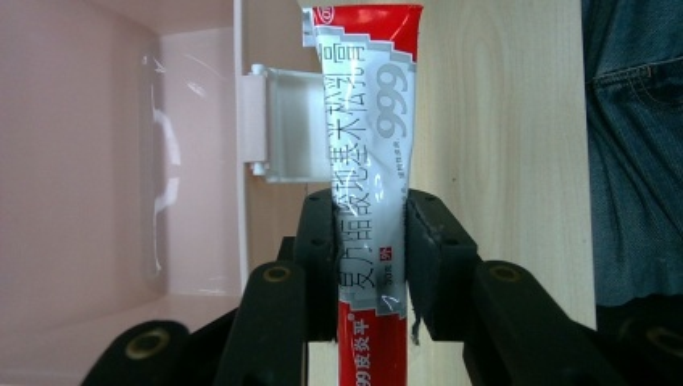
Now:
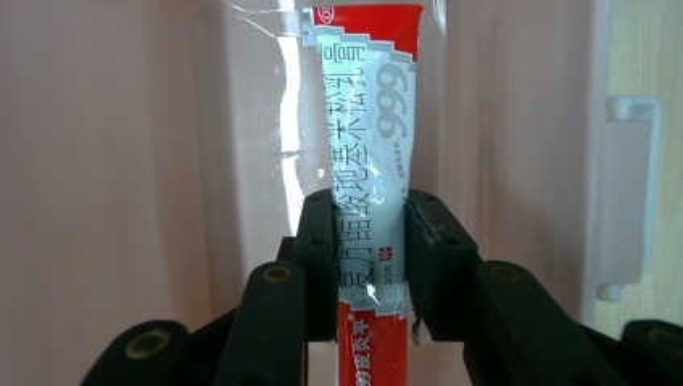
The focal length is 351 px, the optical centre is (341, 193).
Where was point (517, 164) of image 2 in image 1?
hidden
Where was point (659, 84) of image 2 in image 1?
[466, 90]
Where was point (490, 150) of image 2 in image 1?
hidden
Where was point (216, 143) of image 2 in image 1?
[152, 141]
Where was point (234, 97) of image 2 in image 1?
[166, 107]
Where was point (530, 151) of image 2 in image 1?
hidden
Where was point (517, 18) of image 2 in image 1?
hidden
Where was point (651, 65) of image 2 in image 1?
[459, 76]
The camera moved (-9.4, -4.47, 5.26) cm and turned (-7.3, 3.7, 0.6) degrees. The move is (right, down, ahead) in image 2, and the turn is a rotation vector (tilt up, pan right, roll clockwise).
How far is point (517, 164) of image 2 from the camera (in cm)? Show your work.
In image 1: hidden, so can't triangulate
Depth by eye ≈ 19.0 cm
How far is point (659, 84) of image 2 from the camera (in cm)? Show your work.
In image 1: (466, 90)
Lens distortion: small
With the camera's turn undone = (466, 90) rotated by (7.3, -3.7, -0.6) degrees = (445, 41)
Shift in x = 445 - 659 = -214 px
Pixels from centre = 445 - 341 = 104 px
Depth = (focal length * move right - pixels from centre * move ahead) / shift = (351 * (-9.4) - 104 * 5.26) / (-214) = (-3299.4 - 547.04) / (-214) = -3846.44 / (-214) = 18.0 cm
